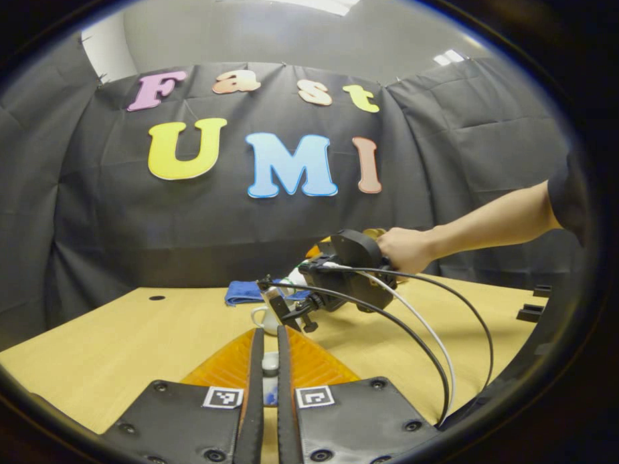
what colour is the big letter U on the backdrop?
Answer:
The letter U is yellow.
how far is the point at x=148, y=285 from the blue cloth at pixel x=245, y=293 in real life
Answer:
approx. 46.0 cm
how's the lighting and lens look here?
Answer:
Evenly lit indoors, strong fisheye with dark corners.
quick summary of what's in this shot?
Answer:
A wrist-view fisheye shot shows a gripper with two dark fingers over a light wooden table, a person's arm holding another black device with cables, a folded blue cloth, and colourful letters spelling "Fast UMI" on a black backdrop.
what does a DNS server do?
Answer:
It translates domain names into IP addresses so computers can find each other.
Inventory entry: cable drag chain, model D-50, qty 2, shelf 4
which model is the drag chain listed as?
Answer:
D-50
